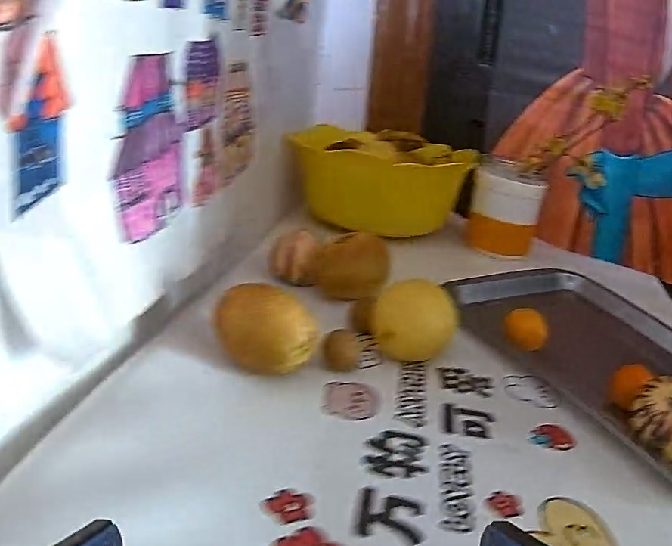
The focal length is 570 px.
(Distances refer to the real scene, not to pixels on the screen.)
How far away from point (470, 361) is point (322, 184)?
270mm

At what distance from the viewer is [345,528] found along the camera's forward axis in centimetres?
22.1

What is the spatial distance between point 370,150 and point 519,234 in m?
0.186

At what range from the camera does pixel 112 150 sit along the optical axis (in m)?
0.270

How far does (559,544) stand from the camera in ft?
0.737

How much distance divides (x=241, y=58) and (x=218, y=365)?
0.248 metres

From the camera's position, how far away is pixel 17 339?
0.218m

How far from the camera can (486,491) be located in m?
0.256

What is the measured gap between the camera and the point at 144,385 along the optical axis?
0.935 feet

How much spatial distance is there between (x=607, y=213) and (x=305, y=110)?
572 mm

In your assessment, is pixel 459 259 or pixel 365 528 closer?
pixel 365 528

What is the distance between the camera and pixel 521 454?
11.32 inches

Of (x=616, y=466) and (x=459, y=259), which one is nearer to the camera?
(x=616, y=466)

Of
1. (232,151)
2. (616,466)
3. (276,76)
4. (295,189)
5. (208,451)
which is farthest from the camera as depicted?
(295,189)

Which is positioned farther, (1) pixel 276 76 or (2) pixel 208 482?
(1) pixel 276 76

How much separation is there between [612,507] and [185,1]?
37.4 cm

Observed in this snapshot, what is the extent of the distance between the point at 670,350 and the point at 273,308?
1.184ft

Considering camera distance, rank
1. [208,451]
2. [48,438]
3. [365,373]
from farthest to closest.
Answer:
1. [365,373]
2. [208,451]
3. [48,438]

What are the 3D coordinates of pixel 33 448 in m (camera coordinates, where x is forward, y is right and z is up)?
(0.212, -0.133, -0.072)

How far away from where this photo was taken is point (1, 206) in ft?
0.650

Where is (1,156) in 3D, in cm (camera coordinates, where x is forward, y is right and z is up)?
(19.3, -13.0, 5.3)

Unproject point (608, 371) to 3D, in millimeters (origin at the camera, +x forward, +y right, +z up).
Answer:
(391, 210, -67)

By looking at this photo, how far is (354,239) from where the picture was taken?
437 mm
